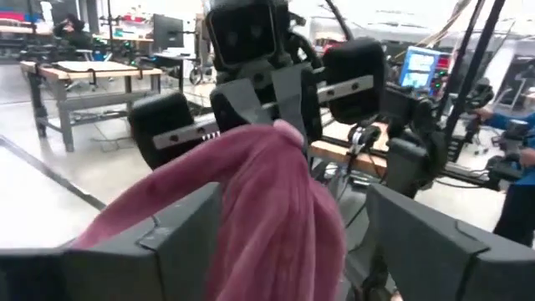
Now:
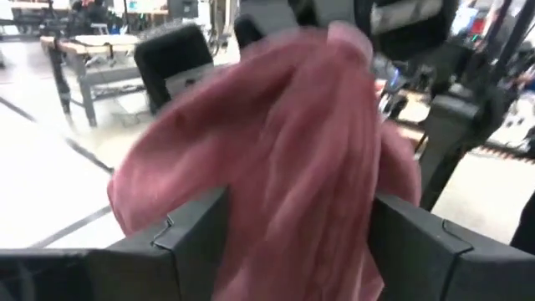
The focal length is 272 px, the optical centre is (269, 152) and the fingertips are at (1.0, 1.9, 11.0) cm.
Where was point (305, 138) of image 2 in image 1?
[257, 201]
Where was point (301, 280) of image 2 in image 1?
out of view
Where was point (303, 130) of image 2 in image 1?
[256, 194]
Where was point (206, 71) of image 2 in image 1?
[187, 129]
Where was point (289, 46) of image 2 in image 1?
[244, 133]
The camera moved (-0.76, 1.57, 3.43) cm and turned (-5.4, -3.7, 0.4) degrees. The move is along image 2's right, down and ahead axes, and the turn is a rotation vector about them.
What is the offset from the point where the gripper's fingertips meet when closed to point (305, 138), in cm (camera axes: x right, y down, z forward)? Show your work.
Same point in image 1: (257, 201)
Lens distortion: small
Without the rotation = (257, 201) rotated by (5.4, 3.7, -0.4) degrees = (275, 175)
Shift in y = 175 − 138 = 37 px
Pixels from centre = 175 − 152 = 23 px
Depth = (focal length × move down − pixels from centre × move ahead) ÷ shift = (272 × 1.57 − 23 × 3.43) ÷ 37 = (427.04 − 78.89) ÷ 37 = 348.15 ÷ 37 = 9.4 cm
Right of the camera = (x − centre x) × depth ÷ focal length = (305 − 269) × 9.4 ÷ 272 = 1.2 cm
Down from the camera = (y − centre y) × depth ÷ focal length = (138 − 152) × 9.4 ÷ 272 = -0.5 cm
Offset = (right, down, depth) − fingertips = (1.2, -0.5, 9.4) − (1.0, 1.9, 11.0) = (0.2, -2.4, -1.6) cm
Between the fingers? no
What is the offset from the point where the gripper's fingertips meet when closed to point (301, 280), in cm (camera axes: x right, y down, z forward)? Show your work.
Same point in image 1: out of view, so can't triangulate
Estimated depth ≈ 9.0 cm
Right of the camera = (x − centre x) × depth ÷ focal length = (301 − 269) × 9.0 ÷ 272 = 1.1 cm
Down from the camera = (y − centre y) × depth ÷ focal length = (280 − 152) × 9.0 ÷ 272 = 4.2 cm
Offset = (right, down, depth) − fingertips = (1.1, 4.2, 9.0) − (1.0, 1.9, 11.0) = (0.1, 2.3, -2.0) cm
Between the fingers? maybe
